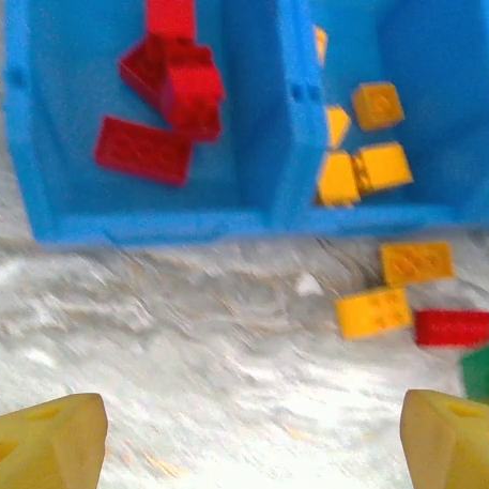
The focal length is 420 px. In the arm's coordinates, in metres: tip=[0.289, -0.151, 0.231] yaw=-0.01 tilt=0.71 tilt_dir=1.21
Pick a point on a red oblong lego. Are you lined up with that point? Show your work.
Red oblong lego: at (441, 329)
Going straight down, the gripper lands at: (165, 371)
Error right in the picture ≈ 0.219 m
Error up in the picture ≈ 0.029 m
Picture right, in the arm's axes = (cos(yaw), sin(yaw)) = (cos(-0.01), sin(-0.01)) = (1.000, -0.010)
Picture up, in the arm's axes = (-sin(yaw), cos(yaw)) = (0.010, 1.000)
Move = error right × picture right + error up × picture up = 0.219 × (1.000, -0.010) + 0.029 × (0.010, 1.000) = (0.219, 0.027) m
Target = tip + move = (0.289, -0.151) + (0.219, 0.027) = (0.508, -0.124) m
Length of the move = √(0.219² + 0.027²) = 0.221 m
Lined up (within 0.02 m)? 0.221 ≥ 0.02, so no
